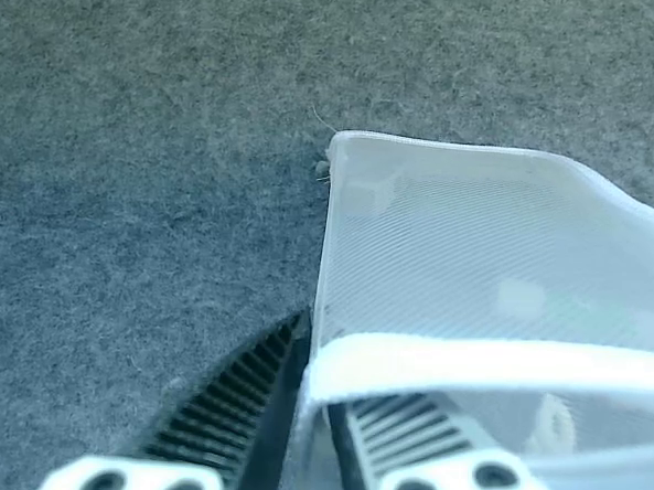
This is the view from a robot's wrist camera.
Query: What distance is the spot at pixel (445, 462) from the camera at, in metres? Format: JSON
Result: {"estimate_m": 0.076}
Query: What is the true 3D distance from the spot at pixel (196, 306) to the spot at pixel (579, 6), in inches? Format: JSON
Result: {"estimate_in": 11.4}
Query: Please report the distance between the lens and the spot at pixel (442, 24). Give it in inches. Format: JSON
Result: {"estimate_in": 12.1}
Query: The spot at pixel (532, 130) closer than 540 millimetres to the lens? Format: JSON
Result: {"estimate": true}
